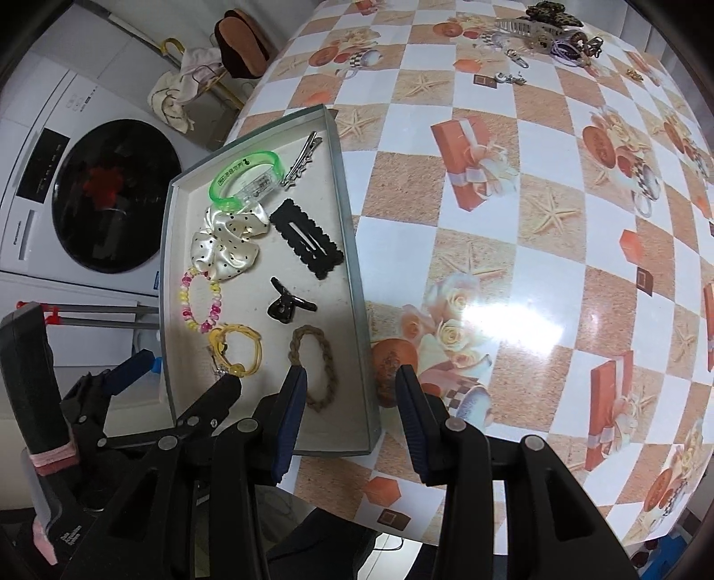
Prompt: Please tell me the depth of the table near [512, 222] as seen from the camera.
Response: Around 6.9 inches.

Prompt: Please tell me the depth of the shallow grey tray near [352, 249] as seen from the camera.
Response: Around 8.1 inches.

Prompt: Please tell me the depth of the surface at [164, 105] as seen from the camera.
Response: Around 20.8 inches.

Prompt: Please tell me the depth of the surface at [377, 143] as seen from the camera.
Response: Around 8.6 inches.

Prompt: Please tell me the depth of the surface at [349, 345] as seen from the camera.
Response: Around 8.1 inches.

Prompt: Please tell me the depth of the surface at [309, 184] as seen from the camera.
Response: Around 9.0 inches.

Prompt: Estimate the extra distance from the camera to the surface at [268, 391] compared with the surface at [228, 438].
Response: The surface at [268, 391] sits 6.1 inches further back.

